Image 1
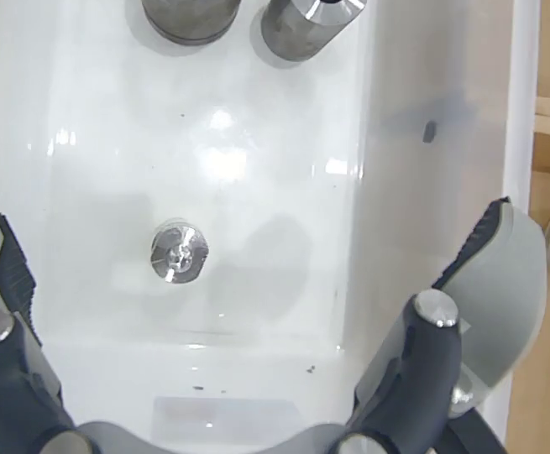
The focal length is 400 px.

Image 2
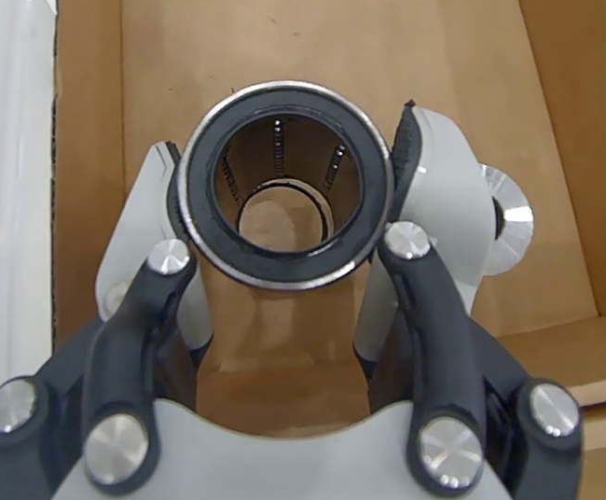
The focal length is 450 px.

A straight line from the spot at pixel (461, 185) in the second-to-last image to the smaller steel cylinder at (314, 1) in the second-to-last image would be 9.9 centimeters long.
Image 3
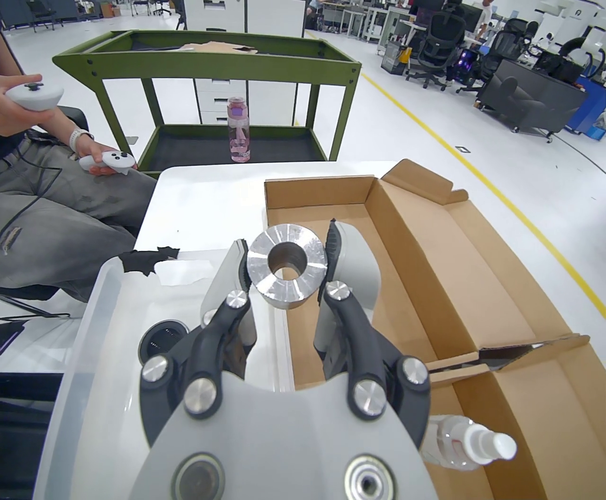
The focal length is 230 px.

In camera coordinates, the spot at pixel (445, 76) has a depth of 355.0 centimeters.
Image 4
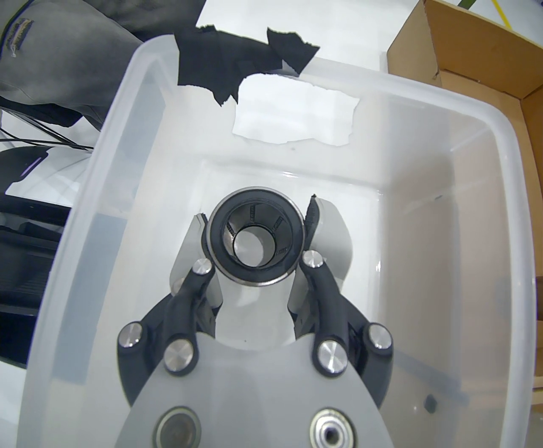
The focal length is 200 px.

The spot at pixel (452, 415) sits 9.0 centimeters from the camera.
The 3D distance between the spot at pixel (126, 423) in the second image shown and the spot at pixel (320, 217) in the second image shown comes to 14.2 centimeters.
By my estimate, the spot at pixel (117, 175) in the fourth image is 8.6 centimeters from the camera.
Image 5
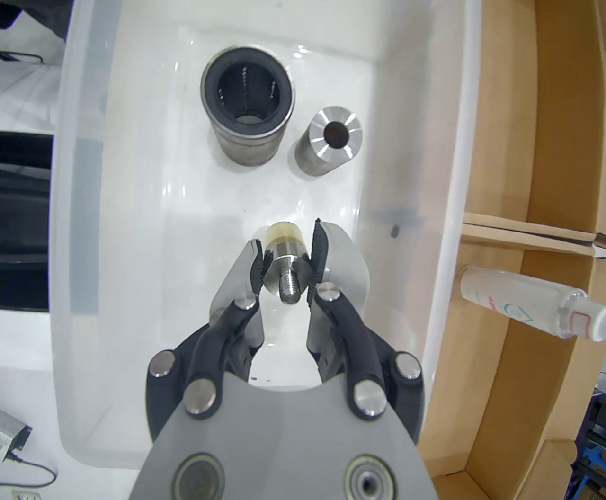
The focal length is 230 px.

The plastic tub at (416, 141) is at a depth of 15.0 centimeters.
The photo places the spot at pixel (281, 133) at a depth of 14.0 centimeters.
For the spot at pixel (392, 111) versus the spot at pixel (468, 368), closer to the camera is the spot at pixel (392, 111).
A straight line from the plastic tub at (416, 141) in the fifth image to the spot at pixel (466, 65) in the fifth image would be 4.7 centimeters long.
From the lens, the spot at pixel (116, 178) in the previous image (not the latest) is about 8.5 centimeters away.
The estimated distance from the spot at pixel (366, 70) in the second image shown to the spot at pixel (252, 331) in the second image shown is 12.8 centimeters.
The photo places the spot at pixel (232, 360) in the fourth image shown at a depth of 5.7 centimeters.
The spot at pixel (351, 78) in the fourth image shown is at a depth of 9.7 centimeters.
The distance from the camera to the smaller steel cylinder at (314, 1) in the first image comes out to 16.7 centimeters.
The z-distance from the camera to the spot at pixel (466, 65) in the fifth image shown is 11.5 centimeters.
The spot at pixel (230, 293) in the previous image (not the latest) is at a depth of 16.3 centimeters.
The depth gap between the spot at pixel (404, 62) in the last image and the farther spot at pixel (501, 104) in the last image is 6.1 centimeters.
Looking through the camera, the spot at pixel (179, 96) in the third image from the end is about 225.7 centimeters away.
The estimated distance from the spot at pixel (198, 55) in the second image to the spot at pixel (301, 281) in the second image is 14.2 centimeters.
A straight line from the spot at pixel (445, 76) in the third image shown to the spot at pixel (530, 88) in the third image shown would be 158.7 centimeters long.
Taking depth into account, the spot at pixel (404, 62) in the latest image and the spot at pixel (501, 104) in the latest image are 15.4 centimeters apart.
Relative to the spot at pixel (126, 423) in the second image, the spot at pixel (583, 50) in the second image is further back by 11.3 centimeters.
